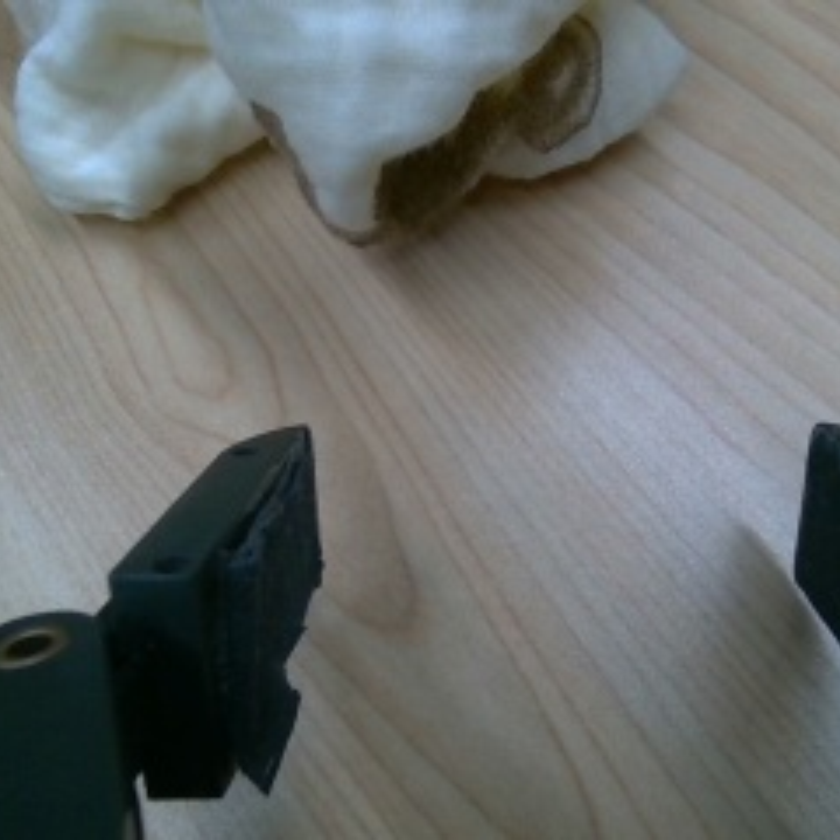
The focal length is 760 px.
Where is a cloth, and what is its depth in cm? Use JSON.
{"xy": [327, 85], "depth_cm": 10.1}
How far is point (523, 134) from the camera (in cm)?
12.9
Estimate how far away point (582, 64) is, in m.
0.126
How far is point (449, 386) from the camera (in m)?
0.124
